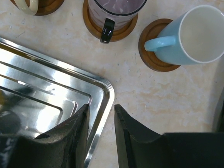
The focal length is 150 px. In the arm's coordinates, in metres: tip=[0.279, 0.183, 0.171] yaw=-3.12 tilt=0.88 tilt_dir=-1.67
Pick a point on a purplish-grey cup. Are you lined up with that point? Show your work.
Purplish-grey cup: at (115, 3)
Spot straight below the gripper: (91, 95)
Gap right in the image ≈ 0.044 m
Gap up in the image ≈ 0.178 m
Image right, in the arm's axes = (cos(yaw), sin(yaw)) = (cos(-3.12), sin(-3.12)) = (-1.000, -0.022)
Image up, in the arm's axes = (-sin(yaw), cos(yaw)) = (0.022, -1.000)
Move = gap right × image right + gap up × image up = 0.044 × (-1.000, -0.022) + 0.178 × (0.022, -1.000) = (-0.040, -0.179) m
Target = tip + move = (0.279, 0.183) + (-0.040, -0.179) = (0.239, 0.004) m
Length of the move = √((-0.040)² + (-0.179)²) = 0.183 m
Lined up (within 0.02 m)? 0.183 ≥ 0.02, so no
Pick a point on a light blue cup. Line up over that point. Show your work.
Light blue cup: at (192, 38)
Spot straight below the gripper: (91, 95)
Gap right in the image ≈ 0.182 m
Gap up in the image ≈ 0.108 m
Image right, in the arm's axes = (cos(yaw), sin(yaw)) = (cos(-3.12), sin(-3.12)) = (-1.000, -0.022)
Image up, in the arm's axes = (-sin(yaw), cos(yaw)) = (0.022, -1.000)
Move = gap right × image right + gap up × image up = 0.182 × (-1.000, -0.022) + 0.108 × (0.022, -1.000) = (-0.180, -0.112) m
Target = tip + move = (0.279, 0.183) + (-0.180, -0.112) = (0.099, 0.071) m
Length of the move = √((-0.180)² + (-0.112)²) = 0.212 m
Lined up before the move (within 0.02 m)? 0.212 ≥ 0.02, so no
